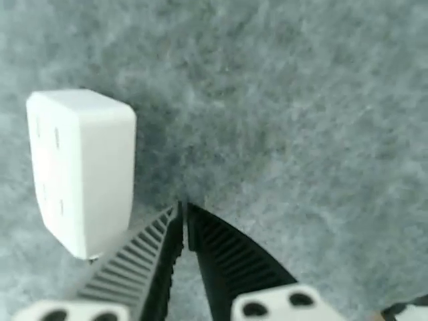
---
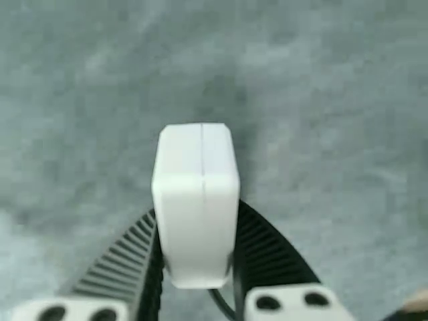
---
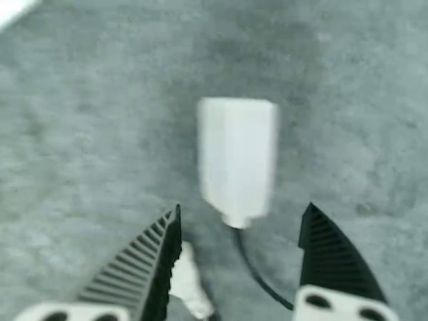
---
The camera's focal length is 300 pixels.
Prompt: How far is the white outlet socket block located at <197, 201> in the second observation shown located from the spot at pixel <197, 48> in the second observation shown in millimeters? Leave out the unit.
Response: 48

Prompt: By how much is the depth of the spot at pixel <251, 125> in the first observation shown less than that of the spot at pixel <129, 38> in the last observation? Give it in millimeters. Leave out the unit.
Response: 25

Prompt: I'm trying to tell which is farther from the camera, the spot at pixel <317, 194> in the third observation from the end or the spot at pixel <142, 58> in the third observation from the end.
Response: spot at pixel <317, 194> in the third observation from the end

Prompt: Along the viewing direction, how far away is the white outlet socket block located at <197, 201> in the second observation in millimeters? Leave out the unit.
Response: 81

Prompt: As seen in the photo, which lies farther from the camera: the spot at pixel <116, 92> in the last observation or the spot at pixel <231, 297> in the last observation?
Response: spot at pixel <231, 297> in the last observation

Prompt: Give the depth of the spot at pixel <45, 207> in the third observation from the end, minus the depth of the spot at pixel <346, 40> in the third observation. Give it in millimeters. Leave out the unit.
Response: -43

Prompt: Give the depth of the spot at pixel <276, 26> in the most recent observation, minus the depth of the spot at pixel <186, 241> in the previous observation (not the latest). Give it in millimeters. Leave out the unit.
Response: 51

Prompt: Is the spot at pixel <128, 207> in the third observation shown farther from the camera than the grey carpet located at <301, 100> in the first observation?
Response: Yes.

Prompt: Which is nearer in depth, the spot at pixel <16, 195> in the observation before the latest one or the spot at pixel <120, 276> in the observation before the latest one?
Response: spot at pixel <120, 276> in the observation before the latest one

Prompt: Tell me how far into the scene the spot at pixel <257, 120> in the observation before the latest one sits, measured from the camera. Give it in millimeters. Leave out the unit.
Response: 104

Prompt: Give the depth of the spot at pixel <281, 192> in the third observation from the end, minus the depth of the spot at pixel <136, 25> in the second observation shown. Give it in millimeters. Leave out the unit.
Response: 29

